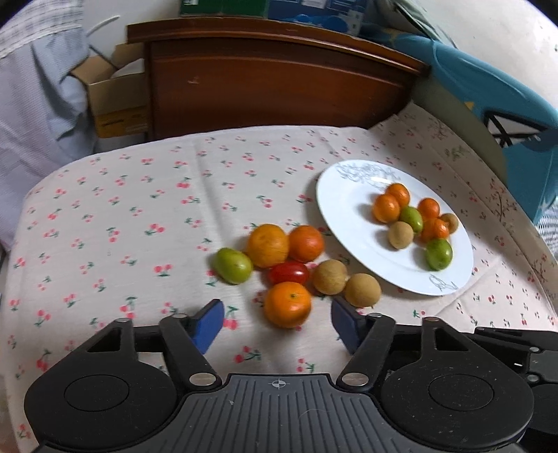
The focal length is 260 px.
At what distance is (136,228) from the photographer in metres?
0.214

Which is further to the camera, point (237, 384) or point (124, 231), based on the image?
point (124, 231)

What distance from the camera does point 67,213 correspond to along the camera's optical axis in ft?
0.678

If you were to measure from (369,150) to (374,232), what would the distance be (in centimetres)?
19.4

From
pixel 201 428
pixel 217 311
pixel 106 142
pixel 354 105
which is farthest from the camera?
pixel 106 142

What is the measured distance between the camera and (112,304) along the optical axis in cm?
16.5

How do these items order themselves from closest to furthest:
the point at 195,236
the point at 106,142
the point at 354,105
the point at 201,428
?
1. the point at 201,428
2. the point at 195,236
3. the point at 354,105
4. the point at 106,142

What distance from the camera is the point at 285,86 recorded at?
353 mm

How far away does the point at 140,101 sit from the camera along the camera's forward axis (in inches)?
15.97

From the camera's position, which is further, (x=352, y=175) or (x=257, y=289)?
(x=352, y=175)

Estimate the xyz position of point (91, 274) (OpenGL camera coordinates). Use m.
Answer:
(-0.157, -0.028, -0.175)

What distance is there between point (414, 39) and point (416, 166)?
290mm

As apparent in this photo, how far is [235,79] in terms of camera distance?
32.6 centimetres

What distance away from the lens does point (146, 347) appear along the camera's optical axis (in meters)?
0.081

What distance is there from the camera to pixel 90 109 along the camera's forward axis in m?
0.381

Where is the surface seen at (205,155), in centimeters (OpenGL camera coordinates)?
(-9.0, 10.5, -29.7)

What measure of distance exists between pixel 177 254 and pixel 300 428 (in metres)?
0.185

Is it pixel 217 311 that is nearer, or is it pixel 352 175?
pixel 217 311

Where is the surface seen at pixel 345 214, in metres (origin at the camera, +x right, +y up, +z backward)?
(0.067, 0.027, -0.261)

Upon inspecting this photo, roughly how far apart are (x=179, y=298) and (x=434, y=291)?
219mm

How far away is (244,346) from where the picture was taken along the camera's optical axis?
0.546 feet

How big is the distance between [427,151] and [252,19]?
33.7cm

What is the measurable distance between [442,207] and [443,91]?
228 millimetres
